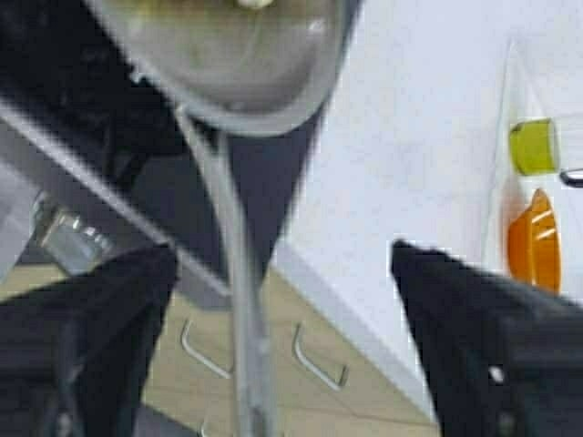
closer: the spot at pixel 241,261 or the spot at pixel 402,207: The spot at pixel 241,261
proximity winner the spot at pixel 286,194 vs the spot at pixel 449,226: The spot at pixel 286,194
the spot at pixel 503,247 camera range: 764 mm
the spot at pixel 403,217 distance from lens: 550 mm
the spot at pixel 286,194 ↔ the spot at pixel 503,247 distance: 450 mm
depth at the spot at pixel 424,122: 600 mm
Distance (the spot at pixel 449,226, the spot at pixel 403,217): 108 mm
